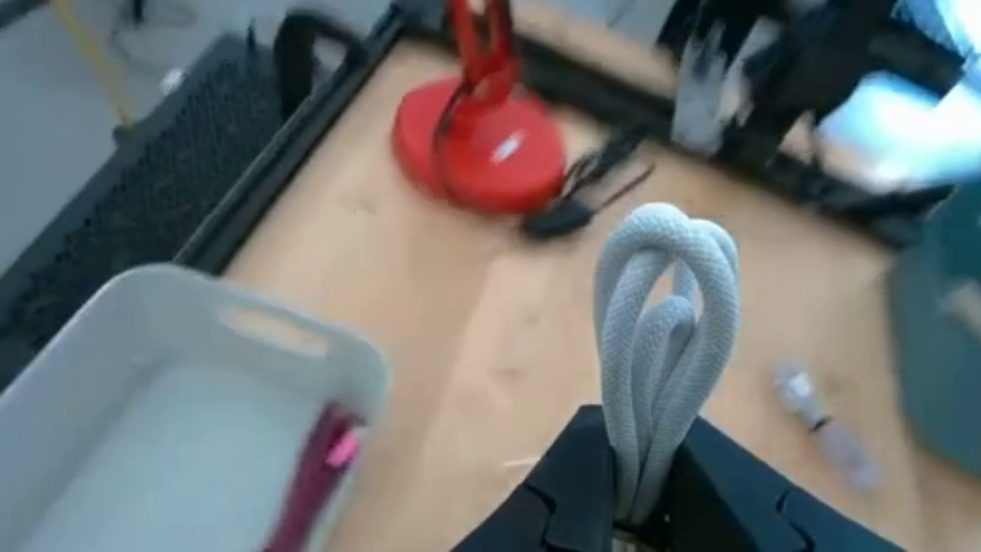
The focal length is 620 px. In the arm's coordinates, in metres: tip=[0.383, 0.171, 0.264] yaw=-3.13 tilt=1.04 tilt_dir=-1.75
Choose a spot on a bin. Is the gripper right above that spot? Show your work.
Bin: pixel (169, 401)
Spot straight below the gripper: (633, 428)
Offset right in the picture: about -0.164 m
Offset up in the picture: about 0.120 m
Picture right, in the arm's axes = (cos(yaw), sin(yaw)) = (cos(-3.13), sin(-3.13)) = (-1.000, -0.012)
Picture up, in the arm's axes = (-sin(yaw), cos(yaw)) = (0.012, -1.000)
Move = offset right * picture right + offset up * picture up = -0.164 * (-1.000, -0.012) + 0.120 * (0.012, -1.000) = (0.165, -0.118) m
New position = tip + move = (0.383, 0.171) + (0.165, -0.118) = (0.548, 0.053) m
Distance to move = sqrt(0.165^2 + (-0.118)^2) = 0.203 m
Lined up (within 0.02 m)? 0.203 >= 0.02, so no
